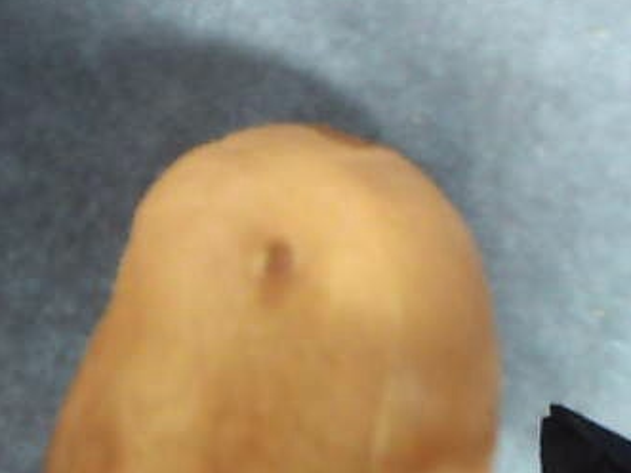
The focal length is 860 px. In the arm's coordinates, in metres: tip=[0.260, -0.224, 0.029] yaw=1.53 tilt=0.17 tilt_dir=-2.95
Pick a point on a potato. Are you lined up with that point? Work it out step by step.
Potato: at (277, 416)
Where the gripper would land: (252, 439)
Offset right in the image ~ 0.004 m
Offset up in the image ~ 0.016 m
Image right, in the arm's axes = (cos(yaw), sin(yaw)) = (cos(1.53), sin(1.53)) = (0.041, 0.999)
Image up, in the arm's axes = (-sin(yaw), cos(yaw)) = (-0.999, 0.041)
Move = offset right * image right + offset up * image up = 0.004 * (0.041, 0.999) + 0.016 * (-0.999, 0.041) = (-0.016, 0.005) m
Goal = tip + move = (0.260, -0.224) + (-0.016, 0.005) = (0.244, -0.219) m
Distance to move = sqrt((-0.016)**2 + 0.005**2) = 0.017 m
Lined up (within 0.02 m)? 0.017 < 0.02, so yes
